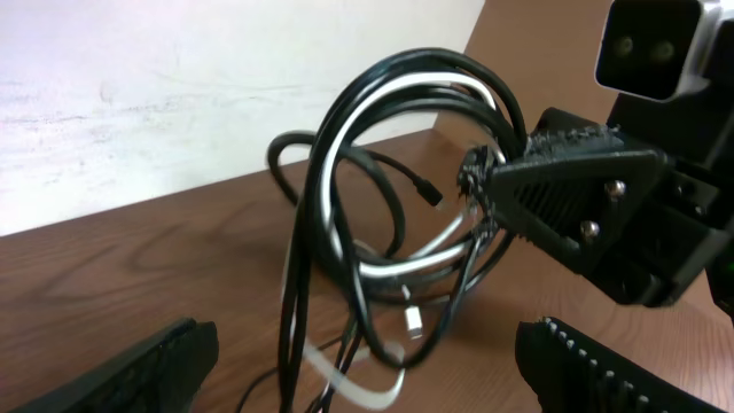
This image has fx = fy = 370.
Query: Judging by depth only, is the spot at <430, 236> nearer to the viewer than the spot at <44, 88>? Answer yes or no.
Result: No
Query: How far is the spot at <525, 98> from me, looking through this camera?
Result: 0.848m
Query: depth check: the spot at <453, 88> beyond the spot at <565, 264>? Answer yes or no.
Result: No
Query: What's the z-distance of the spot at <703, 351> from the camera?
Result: 0.654m
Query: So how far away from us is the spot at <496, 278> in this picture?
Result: 0.635m
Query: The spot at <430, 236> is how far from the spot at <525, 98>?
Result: 0.431m
